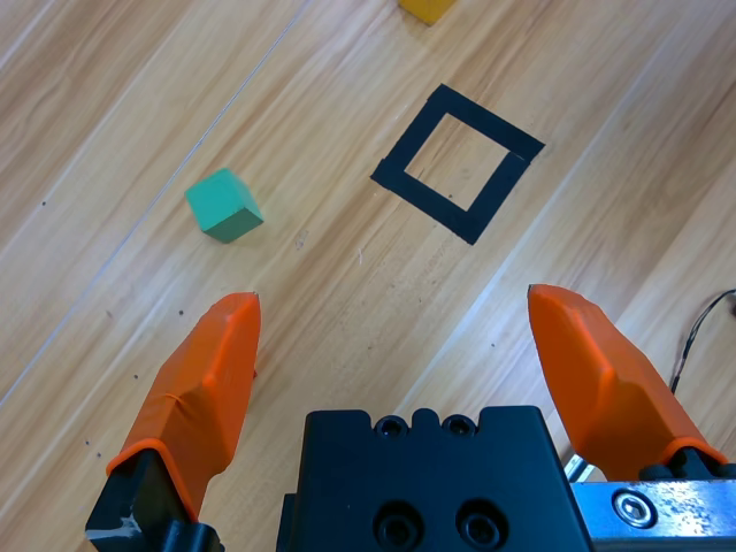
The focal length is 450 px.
**Question:** Tell me the distance from the camera to the spot at pixel [360, 407]. Give it in millimeters.
**Answer:** 351 mm

**Question:** What's the 3D distance the spot at pixel [92, 273] to the spot at pixel [71, 392] (millimeters)?
**Answer:** 107 mm

**Question:** How far is the spot at pixel [92, 273] from where the picture was taken (millimeters)?
**Answer:** 410 mm

**Question:** Based on this photo, what's the distance between the spot at pixel [285, 466] and the spot at pixel [293, 281] (millimeters)?
**Answer:** 147 mm

**Question:** The spot at pixel [200, 109] closer than 870 mm to the lens?
**Answer:** yes

